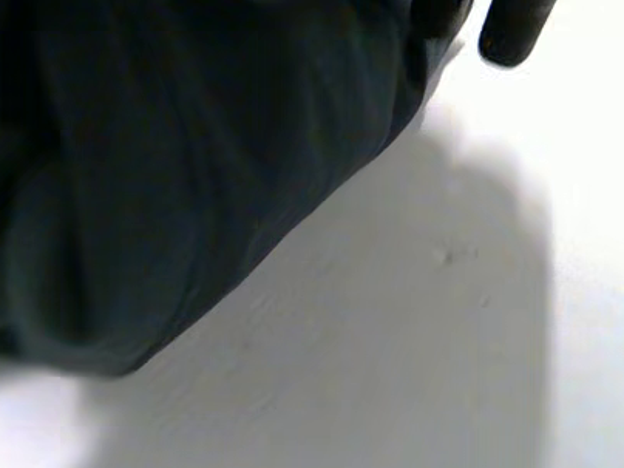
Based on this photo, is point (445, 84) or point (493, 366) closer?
point (493, 366)

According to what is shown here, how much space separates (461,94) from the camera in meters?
0.23

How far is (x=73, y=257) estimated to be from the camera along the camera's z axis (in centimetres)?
8.7

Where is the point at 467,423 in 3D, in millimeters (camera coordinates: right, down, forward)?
(28, 34, 115)

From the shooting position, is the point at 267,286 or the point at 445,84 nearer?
the point at 267,286

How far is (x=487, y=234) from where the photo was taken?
16.3 centimetres

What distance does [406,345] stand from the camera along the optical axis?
127 millimetres

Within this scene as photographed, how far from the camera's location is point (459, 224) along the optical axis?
0.538ft

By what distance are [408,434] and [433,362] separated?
19 millimetres

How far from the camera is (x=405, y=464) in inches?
4.17

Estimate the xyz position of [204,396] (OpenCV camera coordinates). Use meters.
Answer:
(-0.019, 0.029, 0.109)

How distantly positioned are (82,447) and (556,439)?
8.3 centimetres

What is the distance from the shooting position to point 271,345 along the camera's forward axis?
0.12 metres

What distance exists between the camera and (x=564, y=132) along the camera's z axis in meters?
0.22

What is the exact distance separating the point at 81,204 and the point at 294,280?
6.1cm

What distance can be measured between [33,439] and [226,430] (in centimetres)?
3.1

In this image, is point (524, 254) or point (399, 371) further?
point (524, 254)

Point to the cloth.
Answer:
(212, 125)
